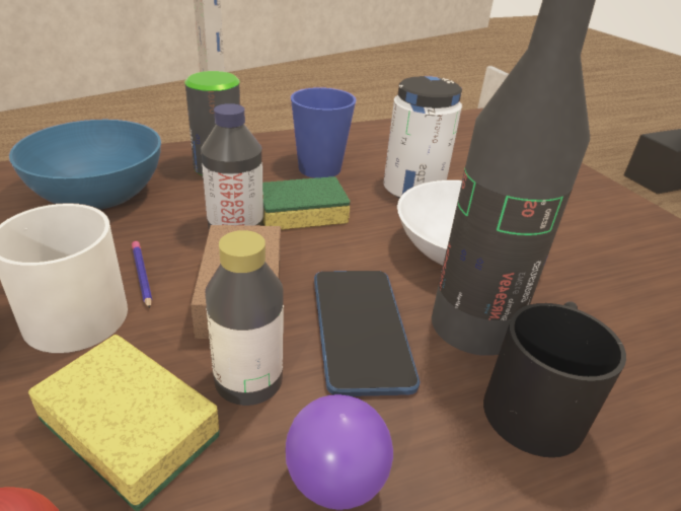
<question>Are the camera and the phone near (363, 336) less than 1000 millimetres apart? Return a boolean.</question>
<answer>True</answer>
<question>How far away from the viewer does the point at (457, 498) sit? A rough figure will do.</question>
<answer>346 millimetres.</answer>
<question>Give the depth of the bottle near (245, 321) relative to the camera. A rough figure will do.</question>
<answer>343 millimetres.</answer>
<question>I want to know how far the point at (350, 285) is from the camera. A rough figure will do.</question>
<answer>505 millimetres.</answer>
<question>camera to the sponge near (305, 203) distance pls
A rough figure will do.</question>
<answer>584 millimetres.</answer>
<question>Which is the more distant of the point at (149, 136) and the point at (546, 275)?</question>
<answer>The point at (149, 136).</answer>
<question>is the camera less than 300 millimetres away from the point at (386, 317)
Return a boolean.</question>
<answer>False</answer>
<question>Looking at this photo, what's the depth of the point at (633, 154)? A rough figure will do.</question>
<answer>2562 millimetres.</answer>
